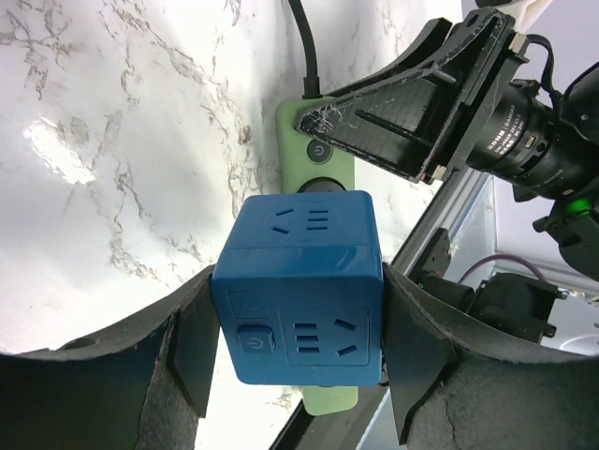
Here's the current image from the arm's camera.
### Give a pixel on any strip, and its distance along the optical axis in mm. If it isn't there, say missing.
(317, 156), 229 millimeters

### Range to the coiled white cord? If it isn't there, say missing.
missing

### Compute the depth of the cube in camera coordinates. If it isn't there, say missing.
120 millimeters

